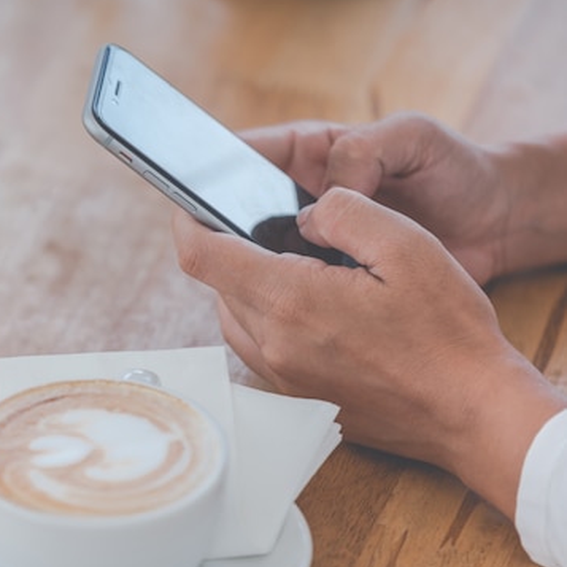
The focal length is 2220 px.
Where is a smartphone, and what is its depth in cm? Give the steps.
Position in the image: (196, 156)
Opposite edges: (91, 80), (354, 264)
Apparent span = sqrt((354 - 91)^2 + (264 - 80)^2) = 321 px
Physical span: about 13.1 cm
Distance = focal length * physical span / apparent span = 2220 * 13.1 / 321 = 90.6 cm
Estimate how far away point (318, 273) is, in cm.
85.5
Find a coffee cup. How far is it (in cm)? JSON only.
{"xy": [94, 494], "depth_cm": 73.9}
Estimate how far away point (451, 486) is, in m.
0.867
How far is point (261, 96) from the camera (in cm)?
118.5
